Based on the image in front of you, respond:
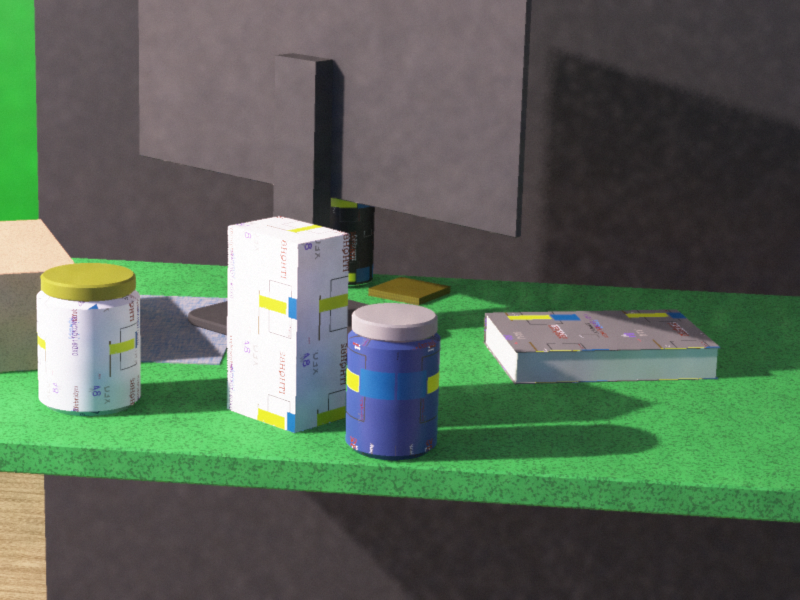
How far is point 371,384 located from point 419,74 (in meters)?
0.366

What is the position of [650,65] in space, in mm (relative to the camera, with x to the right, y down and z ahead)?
(302, -283, 2311)

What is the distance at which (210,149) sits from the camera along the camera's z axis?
2.014 metres

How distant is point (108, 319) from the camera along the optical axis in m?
1.658

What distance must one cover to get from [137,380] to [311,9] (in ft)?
1.395

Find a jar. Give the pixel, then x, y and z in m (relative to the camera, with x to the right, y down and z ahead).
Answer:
(89, 339), at (-0.269, 0.034, 1.657)

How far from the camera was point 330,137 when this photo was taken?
1891mm

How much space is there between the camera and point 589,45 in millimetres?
2313

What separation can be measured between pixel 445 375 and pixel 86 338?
1.180ft

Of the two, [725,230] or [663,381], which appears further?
[725,230]

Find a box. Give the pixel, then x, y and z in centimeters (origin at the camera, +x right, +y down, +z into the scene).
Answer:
[287, 322], at (-9.6, 1.9, 163.3)

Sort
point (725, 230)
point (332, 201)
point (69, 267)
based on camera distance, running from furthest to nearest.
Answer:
point (725, 230) > point (332, 201) > point (69, 267)

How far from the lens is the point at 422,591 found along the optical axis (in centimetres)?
251.8

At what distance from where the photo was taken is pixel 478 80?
1758 millimetres

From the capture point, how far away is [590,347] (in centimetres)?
181.9

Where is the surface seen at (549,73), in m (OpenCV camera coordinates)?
(0.182, -0.275, 2.326)

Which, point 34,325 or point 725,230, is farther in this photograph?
point 725,230

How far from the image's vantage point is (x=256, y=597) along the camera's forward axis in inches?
100.17

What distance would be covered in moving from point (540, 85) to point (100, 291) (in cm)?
84.2
